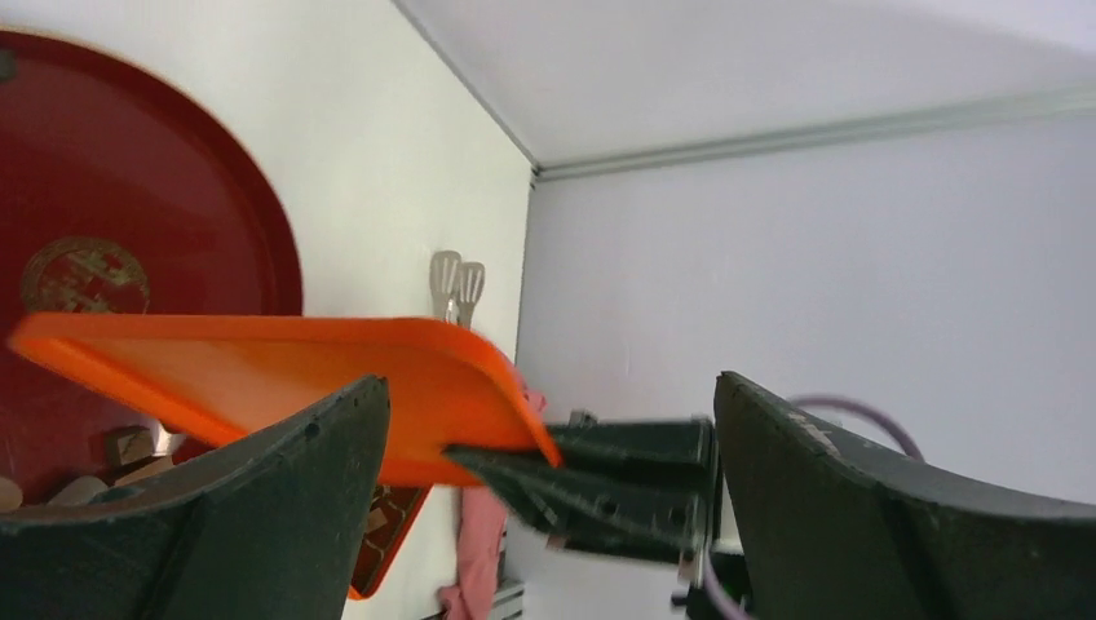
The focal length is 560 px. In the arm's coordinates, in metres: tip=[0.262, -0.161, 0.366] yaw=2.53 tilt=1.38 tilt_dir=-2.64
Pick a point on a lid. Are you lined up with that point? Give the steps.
Lid: pixel (219, 373)
Where the gripper would land if lowered vertically: (150, 395)
Offset right in the picture ≈ -0.001 m
Offset up in the picture ≈ 0.007 m
Picture right, in the arm's axes = (cos(yaw), sin(yaw)) = (cos(2.53), sin(2.53)) = (-0.819, 0.574)
Picture up, in the arm's axes = (-sin(yaw), cos(yaw)) = (-0.574, -0.819)
Move = offset right × picture right + offset up × picture up = -0.001 × (-0.819, 0.574) + 0.007 × (-0.574, -0.819) = (-0.003, -0.006) m
New position = tip + move = (0.262, -0.161) + (-0.003, -0.006) = (0.259, -0.167) m
Distance to move = √((-0.003)² + (-0.006)²) = 0.007 m
Lined up (within 0.02 m)? 0.007 < 0.02, so yes
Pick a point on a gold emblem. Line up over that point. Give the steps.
Gold emblem: pixel (85, 277)
Where the gripper would land if lowered vertically: (150, 395)
Offset right in the picture ≈ 0.058 m, ignoring height (the point only appears left of the landing spot because of the viewpoint)
Offset up in the picture ≈ 0.081 m
Picture right, in the arm's axes = (cos(yaw), sin(yaw)) = (cos(2.53), sin(2.53)) = (-0.819, 0.574)
Picture up, in the arm's axes = (-sin(yaw), cos(yaw)) = (-0.574, -0.819)
Move = offset right × picture right + offset up × picture up = 0.058 × (-0.819, 0.574) + 0.081 × (-0.574, -0.819) = (-0.094, -0.033) m
New position = tip + move = (0.262, -0.161) + (-0.094, -0.033) = (0.168, -0.194) m
Distance to move = √((-0.094)² + (-0.033)²) = 0.100 m
Lined up to begin with (within 0.02 m)? 0.100 ≥ 0.02, so no
